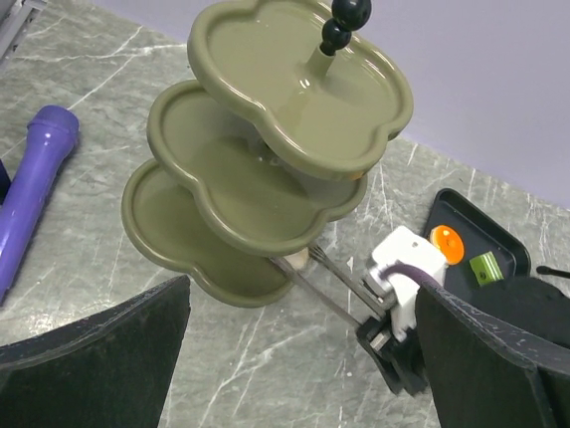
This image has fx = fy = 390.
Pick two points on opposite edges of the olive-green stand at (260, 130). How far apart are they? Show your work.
True size ~ 23.1 cm
Edge pixels: (181, 83), (365, 192)
Apparent size = sqrt((365 - 181)**2 + (192 - 83)**2) = 214 px
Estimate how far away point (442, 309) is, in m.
0.117
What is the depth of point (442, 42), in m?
0.577
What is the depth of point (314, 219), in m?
0.415
